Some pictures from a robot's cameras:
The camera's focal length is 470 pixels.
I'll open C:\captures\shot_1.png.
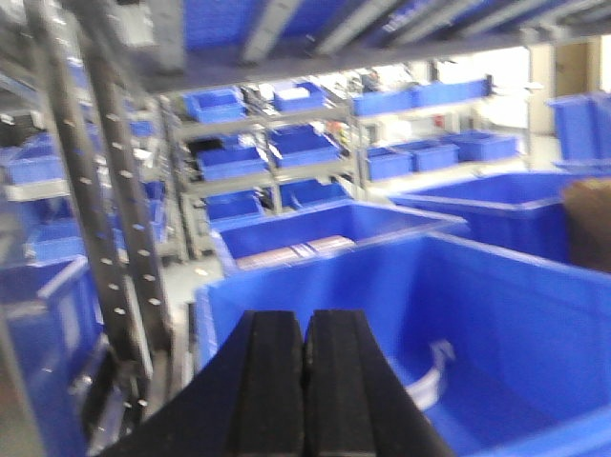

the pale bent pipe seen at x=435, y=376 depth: 52.5 cm.
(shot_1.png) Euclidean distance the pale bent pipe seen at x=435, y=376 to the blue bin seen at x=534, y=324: 12.7 cm.
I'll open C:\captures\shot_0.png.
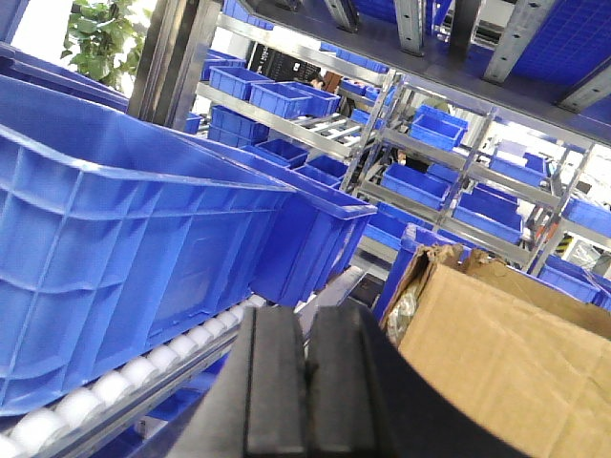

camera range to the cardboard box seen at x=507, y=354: 29.9 cm.
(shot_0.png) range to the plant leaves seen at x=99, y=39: 265.5 cm.
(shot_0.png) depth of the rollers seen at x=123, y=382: 37.3 cm.
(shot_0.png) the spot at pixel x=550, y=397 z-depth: 29.1 cm.
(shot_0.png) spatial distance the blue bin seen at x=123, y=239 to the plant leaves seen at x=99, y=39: 273.8 cm.
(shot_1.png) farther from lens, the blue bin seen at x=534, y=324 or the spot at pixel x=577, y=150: The spot at pixel x=577, y=150.
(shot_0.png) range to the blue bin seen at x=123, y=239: 31.2 cm.
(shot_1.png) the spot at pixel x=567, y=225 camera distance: 69.1 cm.
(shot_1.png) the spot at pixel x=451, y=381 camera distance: 54.5 cm.
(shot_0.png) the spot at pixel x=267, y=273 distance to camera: 65.9 cm.
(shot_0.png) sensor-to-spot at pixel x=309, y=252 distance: 65.8 cm.
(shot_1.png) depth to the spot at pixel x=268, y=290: 58.8 cm.
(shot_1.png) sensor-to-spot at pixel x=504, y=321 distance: 49.3 cm.
